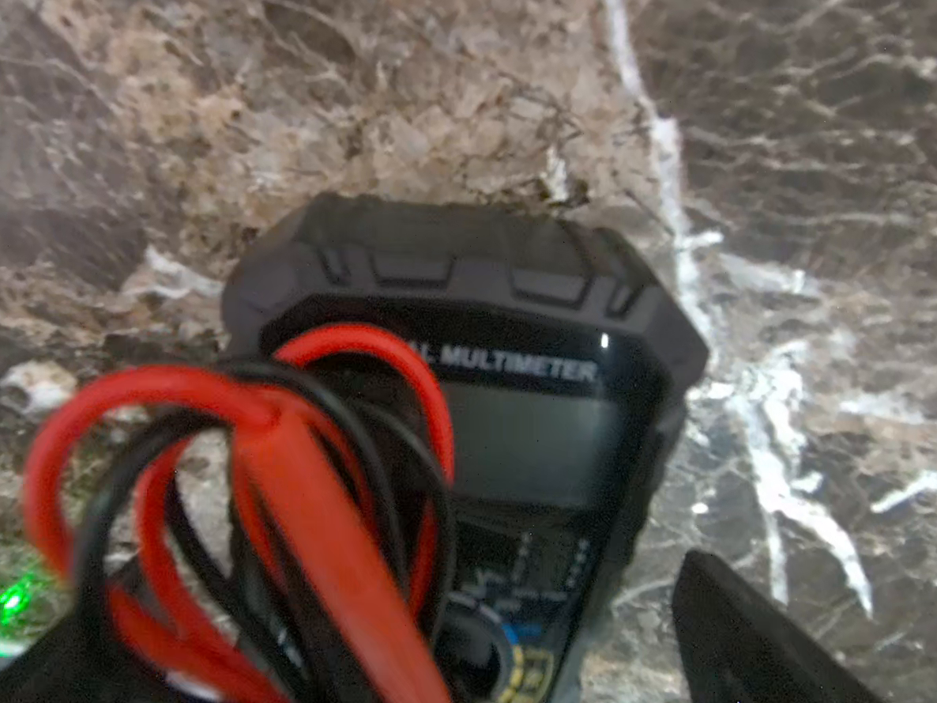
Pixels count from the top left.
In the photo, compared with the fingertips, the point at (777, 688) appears lower.
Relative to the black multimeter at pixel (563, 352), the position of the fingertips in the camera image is lower.
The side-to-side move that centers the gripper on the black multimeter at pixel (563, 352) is 18 mm right.
